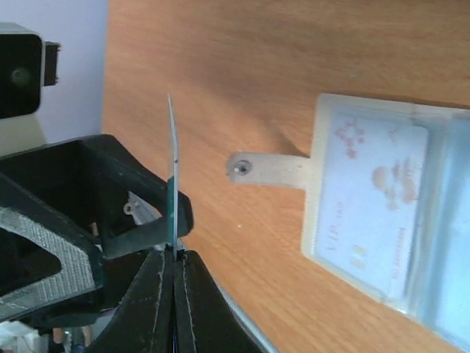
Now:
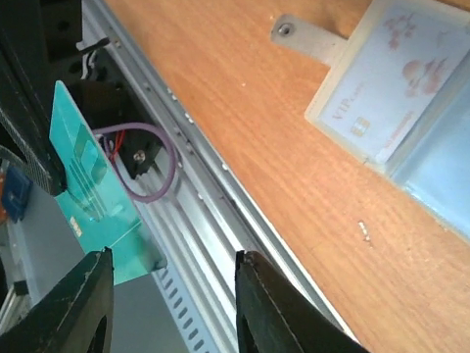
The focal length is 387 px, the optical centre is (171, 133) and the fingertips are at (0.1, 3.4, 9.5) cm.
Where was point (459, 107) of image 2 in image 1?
[447, 212]
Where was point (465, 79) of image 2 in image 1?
[440, 178]
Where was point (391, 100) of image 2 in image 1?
[376, 218]
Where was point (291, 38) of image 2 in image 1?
[251, 174]
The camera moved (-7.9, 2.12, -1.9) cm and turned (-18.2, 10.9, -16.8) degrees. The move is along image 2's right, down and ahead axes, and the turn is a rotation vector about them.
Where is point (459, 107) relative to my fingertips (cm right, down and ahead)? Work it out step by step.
Same point in image 1: (447, 212)
Lens distortion: small
With the camera's turn undone = (447, 212) rotated by (18.2, -10.9, 16.8) degrees = (328, 144)
Shift in x = 328 − 459 = -131 px
Pixels from centre = 328 − 171 = 157 px
Depth = (focal length × move right − pixels from centre × move ahead) / shift = (387 × (-7.9) − 157 × (-1.9)) / (-131) = (-3057.3 − (-298.3)) / (-131) = -2759 / (-131) = 21.1 cm
Right of the camera ≈ 16.0 cm
Down from the camera ≈ -1.4 cm
Offset = (right, down, depth) − fingertips = (16.0, -1.4, 21.1) − (0.1, 3.4, 9.5) = (15.9, -4.8, 11.6) cm
Would the fingertips close on that exact spot? no
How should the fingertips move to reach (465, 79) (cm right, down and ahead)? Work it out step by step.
Same point in image 1: (440, 178)
Lens distortion: small
With the camera's turn undone = (440, 178) rotated by (18.2, -10.9, 16.8) degrees = (336, 115)
Shift in x = 336 − 465 = -129 px
Pixels from centre = 336 − 171 = 165 px
Depth = (focal length × move right − pixels from centre × move ahead) / shift = (387 × (-7.9) − 165 × (-1.9)) / (-129) = (-3057.3 − (-313.5)) / (-129) = -2743.8 / (-129) = 21.3 cm
Right of the camera ≈ 16.5 cm
Down from the camera ≈ -3.0 cm
Offset = (right, down, depth) − fingertips = (16.5, -3.0, 21.3) − (0.1, 3.4, 9.5) = (16.4, -6.4, 11.8) cm
Would the fingertips close on that exact spot? no
